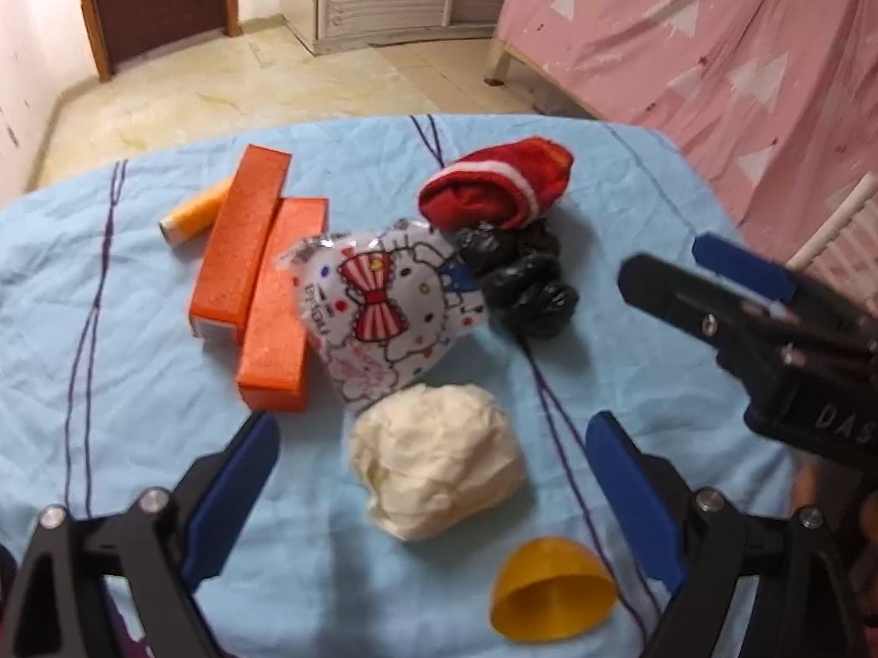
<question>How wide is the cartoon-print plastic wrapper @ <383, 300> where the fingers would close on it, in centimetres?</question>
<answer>Approximately 5.9 centimetres.</answer>
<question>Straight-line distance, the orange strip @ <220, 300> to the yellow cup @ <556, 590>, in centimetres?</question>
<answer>Approximately 16.2 centimetres.</answer>
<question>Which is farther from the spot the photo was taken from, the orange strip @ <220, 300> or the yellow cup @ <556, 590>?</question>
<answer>The orange strip.</answer>
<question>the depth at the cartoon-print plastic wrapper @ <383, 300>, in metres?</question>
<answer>Approximately 0.135 metres.</answer>
